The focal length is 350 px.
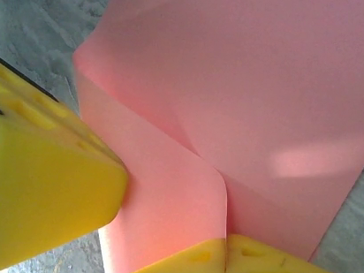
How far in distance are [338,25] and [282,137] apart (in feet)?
0.10

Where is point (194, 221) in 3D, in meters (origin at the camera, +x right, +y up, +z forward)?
(0.004, -0.024, 0.100)

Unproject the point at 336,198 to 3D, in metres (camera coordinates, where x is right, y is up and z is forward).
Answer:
(0.038, -0.015, 0.081)

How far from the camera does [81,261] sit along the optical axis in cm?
13.0

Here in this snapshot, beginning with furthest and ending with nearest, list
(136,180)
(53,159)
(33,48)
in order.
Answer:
(33,48)
(136,180)
(53,159)

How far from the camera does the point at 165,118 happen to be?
0.11 meters

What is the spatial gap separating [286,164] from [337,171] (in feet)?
0.04

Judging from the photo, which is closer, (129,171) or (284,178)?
(284,178)

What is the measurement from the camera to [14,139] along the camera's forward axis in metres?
0.07

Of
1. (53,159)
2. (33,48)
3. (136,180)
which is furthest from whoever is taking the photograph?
(33,48)

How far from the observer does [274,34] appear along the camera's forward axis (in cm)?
8.8

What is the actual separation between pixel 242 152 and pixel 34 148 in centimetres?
5.0

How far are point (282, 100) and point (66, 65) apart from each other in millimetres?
86

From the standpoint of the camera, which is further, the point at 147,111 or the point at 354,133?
the point at 147,111

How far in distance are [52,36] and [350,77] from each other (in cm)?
11.2

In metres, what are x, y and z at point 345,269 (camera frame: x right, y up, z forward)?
(0.039, -0.032, 0.080)

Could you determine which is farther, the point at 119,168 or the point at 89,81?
the point at 89,81

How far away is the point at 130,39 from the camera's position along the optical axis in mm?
116

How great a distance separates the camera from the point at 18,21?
0.497 feet

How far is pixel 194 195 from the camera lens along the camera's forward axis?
10.0 cm

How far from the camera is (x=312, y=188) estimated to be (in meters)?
0.08

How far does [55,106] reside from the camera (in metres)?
0.10
